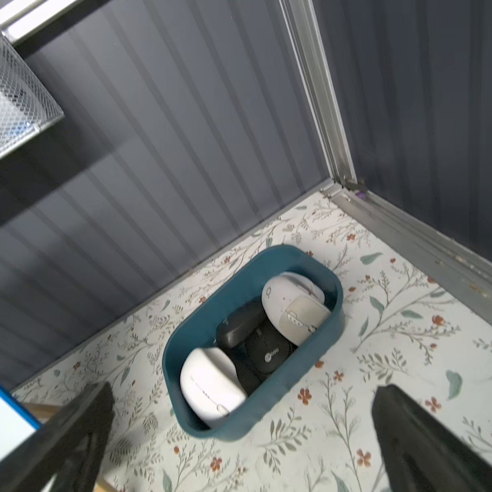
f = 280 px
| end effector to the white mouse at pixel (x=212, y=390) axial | 15.6 cm |
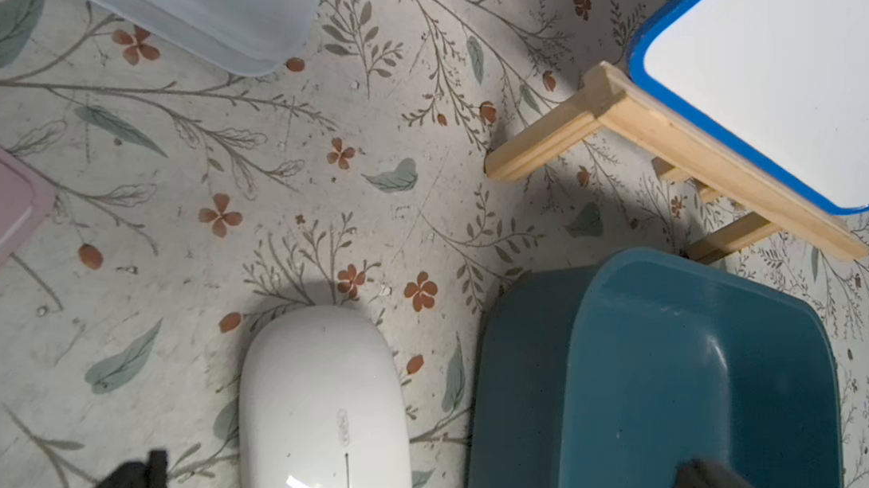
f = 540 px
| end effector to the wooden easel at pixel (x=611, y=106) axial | 12.4 cm |
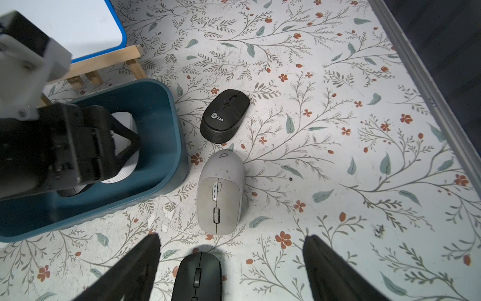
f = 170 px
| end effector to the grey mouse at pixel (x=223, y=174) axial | 11.7 cm |
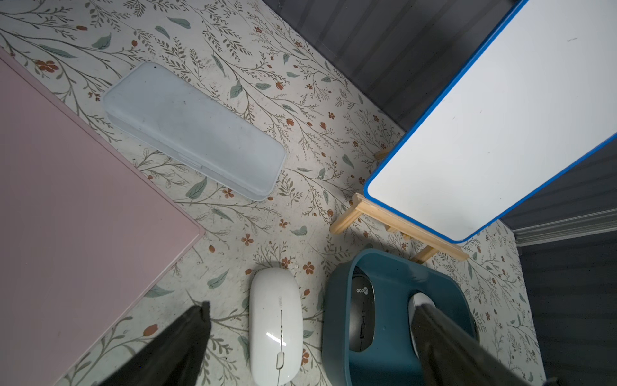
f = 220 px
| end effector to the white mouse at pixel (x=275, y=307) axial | 9.4 cm |
